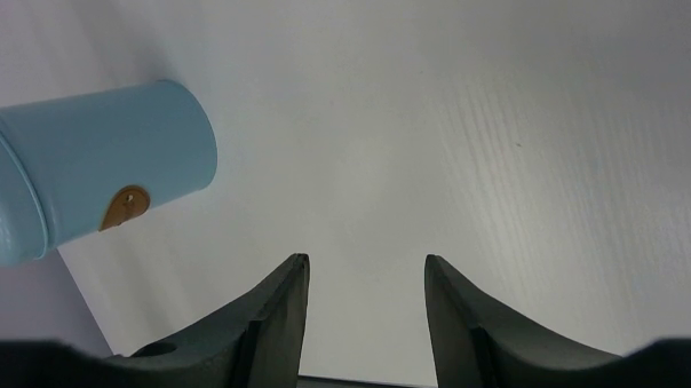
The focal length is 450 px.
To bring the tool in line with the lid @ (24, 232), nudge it left.
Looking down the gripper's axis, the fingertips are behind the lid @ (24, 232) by 8.7cm.
